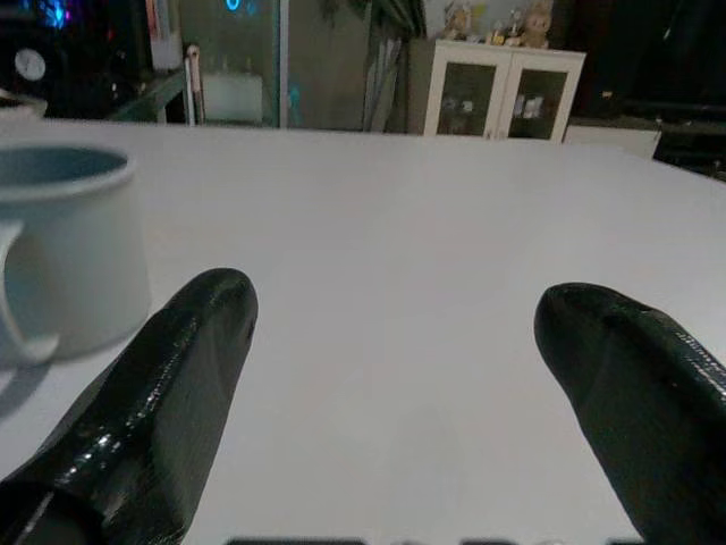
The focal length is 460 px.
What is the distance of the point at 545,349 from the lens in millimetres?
104

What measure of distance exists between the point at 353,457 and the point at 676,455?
0.408 ft

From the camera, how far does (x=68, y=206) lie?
0.611 feet

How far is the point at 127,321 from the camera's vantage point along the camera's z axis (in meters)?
0.228

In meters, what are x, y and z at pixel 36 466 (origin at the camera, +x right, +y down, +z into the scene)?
(-0.038, 0.023, 0.053)

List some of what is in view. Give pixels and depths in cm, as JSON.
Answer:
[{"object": "mug", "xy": [62, 256], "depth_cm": 19.3}]

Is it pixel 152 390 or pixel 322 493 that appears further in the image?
pixel 322 493

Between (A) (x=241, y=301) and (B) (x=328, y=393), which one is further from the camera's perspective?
(B) (x=328, y=393)

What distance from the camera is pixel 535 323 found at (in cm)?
10.7

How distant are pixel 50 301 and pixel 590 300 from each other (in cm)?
21.1

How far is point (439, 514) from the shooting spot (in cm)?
15.4

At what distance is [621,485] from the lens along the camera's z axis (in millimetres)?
79

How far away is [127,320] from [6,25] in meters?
0.997

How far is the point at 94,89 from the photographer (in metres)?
0.930

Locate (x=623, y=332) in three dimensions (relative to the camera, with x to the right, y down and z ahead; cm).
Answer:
(4.3, 1.1, 7.8)

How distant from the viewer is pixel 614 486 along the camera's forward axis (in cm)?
8.1

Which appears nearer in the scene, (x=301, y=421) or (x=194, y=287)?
(x=194, y=287)

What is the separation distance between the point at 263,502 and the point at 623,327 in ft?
0.414
